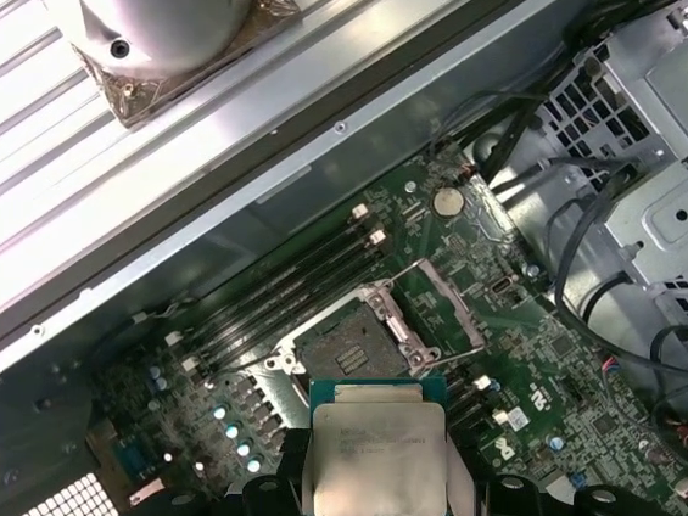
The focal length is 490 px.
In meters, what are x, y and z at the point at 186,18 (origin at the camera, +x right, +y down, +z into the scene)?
(-0.103, -0.157, 0.318)

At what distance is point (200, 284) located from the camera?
319 millimetres

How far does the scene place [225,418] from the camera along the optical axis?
0.32 meters

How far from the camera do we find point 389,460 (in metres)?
0.15

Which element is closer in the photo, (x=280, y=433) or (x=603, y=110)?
(x=603, y=110)

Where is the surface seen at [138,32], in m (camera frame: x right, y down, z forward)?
(-0.135, -0.148, 0.318)

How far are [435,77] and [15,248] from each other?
1.110ft

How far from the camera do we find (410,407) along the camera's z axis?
0.509ft

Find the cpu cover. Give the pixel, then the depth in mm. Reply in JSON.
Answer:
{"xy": [442, 306], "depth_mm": 325}

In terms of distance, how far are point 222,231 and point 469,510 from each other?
0.540ft

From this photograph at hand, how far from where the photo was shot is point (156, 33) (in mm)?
321

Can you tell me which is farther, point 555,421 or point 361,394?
point 555,421

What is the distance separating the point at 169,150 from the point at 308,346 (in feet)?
0.60

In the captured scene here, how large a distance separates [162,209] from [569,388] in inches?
10.76

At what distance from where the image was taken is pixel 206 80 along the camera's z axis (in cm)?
36.7

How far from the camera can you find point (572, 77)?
285 millimetres

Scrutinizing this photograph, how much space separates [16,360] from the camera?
18.3cm

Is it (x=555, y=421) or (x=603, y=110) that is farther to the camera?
(x=555, y=421)
